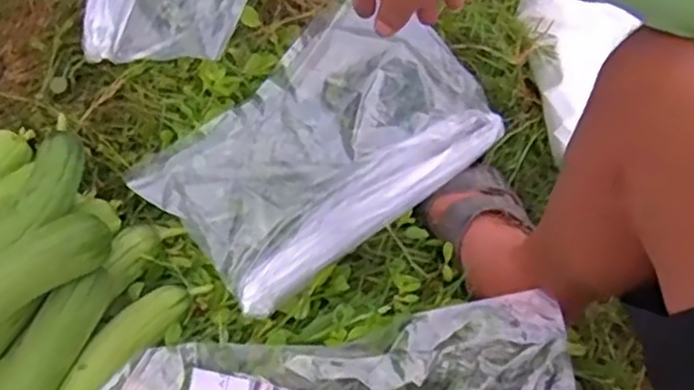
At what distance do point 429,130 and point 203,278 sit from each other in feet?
0.991

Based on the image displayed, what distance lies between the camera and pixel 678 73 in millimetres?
373

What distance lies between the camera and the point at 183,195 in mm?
775

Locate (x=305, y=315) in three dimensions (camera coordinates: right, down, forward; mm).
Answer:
(-43, 123, 746)

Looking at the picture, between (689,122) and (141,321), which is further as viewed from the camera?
(141,321)

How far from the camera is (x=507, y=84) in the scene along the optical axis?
853 millimetres

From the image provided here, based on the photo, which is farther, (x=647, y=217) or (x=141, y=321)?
(x=141, y=321)

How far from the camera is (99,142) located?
0.845 meters

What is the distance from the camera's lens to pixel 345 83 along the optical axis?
83.2cm

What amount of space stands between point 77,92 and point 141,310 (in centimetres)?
31.9

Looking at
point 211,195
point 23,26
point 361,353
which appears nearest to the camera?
point 361,353

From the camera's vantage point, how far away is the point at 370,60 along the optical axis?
2.721 feet

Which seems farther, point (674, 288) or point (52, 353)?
point (52, 353)

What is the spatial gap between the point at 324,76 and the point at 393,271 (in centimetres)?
24.3

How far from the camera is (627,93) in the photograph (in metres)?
0.394

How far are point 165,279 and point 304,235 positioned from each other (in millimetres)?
179

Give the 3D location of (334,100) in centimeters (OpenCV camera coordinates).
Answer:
(-1.5, -11.0, 82.8)

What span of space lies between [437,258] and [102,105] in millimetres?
443

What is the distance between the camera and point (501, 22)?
893mm

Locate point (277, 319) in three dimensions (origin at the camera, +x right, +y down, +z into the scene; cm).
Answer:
(-7.2, 12.6, 74.2)

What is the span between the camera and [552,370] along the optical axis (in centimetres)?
64.6

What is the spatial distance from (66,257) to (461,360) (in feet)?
1.223

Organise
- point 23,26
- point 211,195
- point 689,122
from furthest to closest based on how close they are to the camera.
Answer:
point 23,26 > point 211,195 > point 689,122
